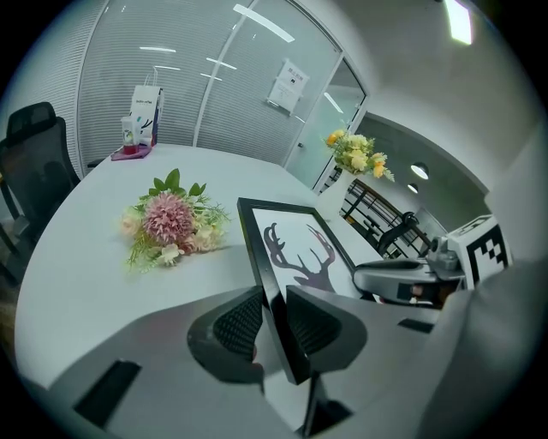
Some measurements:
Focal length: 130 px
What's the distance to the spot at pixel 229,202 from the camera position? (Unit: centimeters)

It's about 33.9 cm away.

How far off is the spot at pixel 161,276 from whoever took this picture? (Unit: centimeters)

Estimated at 13.9 cm.

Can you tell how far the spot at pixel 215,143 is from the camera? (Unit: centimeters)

Somewhere near 108.2 cm.

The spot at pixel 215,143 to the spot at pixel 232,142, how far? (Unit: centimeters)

Looks like 17.3 cm.

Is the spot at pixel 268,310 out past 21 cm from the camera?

No

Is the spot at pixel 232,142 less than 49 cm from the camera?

No

